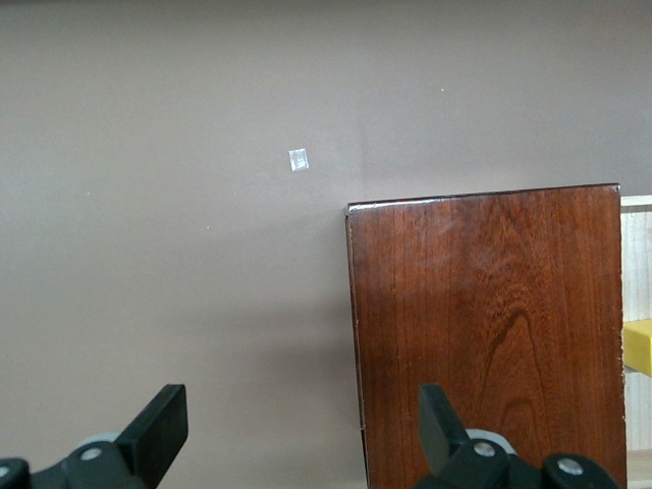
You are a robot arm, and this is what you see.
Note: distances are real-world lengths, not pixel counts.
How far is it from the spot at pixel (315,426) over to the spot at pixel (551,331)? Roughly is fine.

Approx. 37 cm.

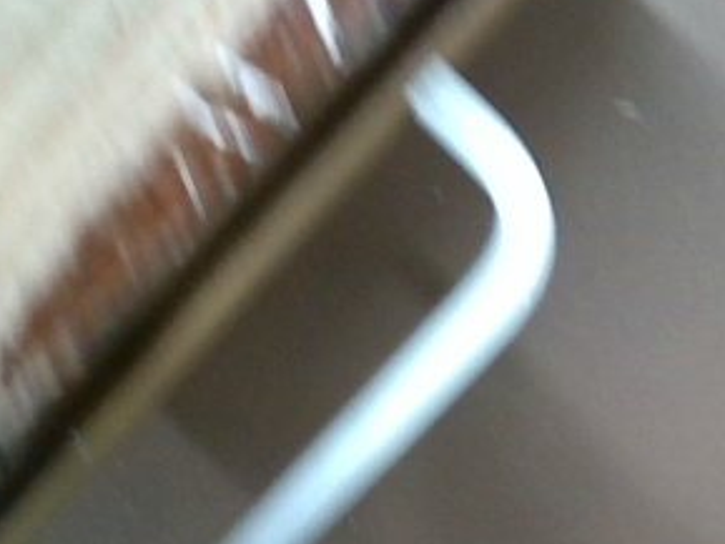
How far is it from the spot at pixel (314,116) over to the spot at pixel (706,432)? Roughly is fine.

Approx. 20 cm.

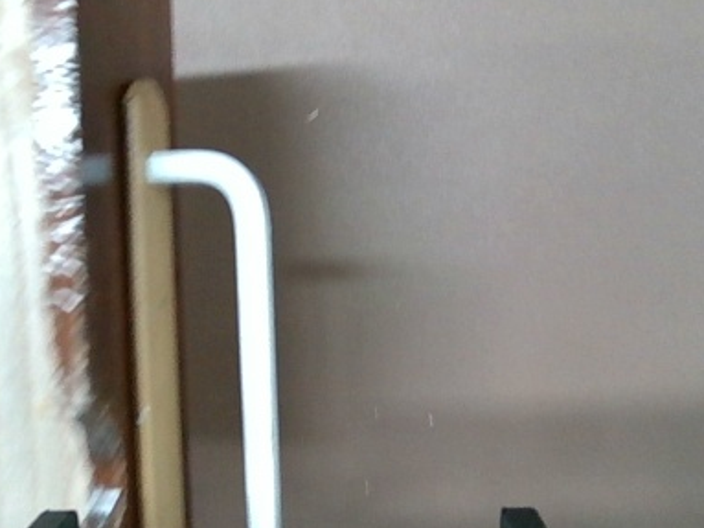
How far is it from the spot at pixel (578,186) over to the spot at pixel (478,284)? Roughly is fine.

Approx. 6 cm.

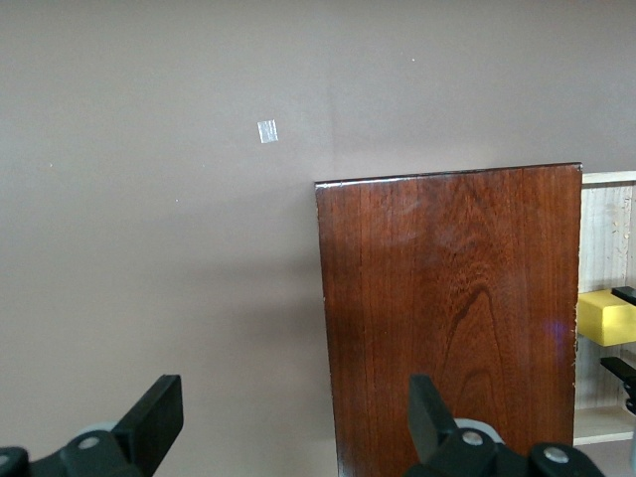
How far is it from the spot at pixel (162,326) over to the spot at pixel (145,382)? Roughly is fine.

Approx. 10 cm.

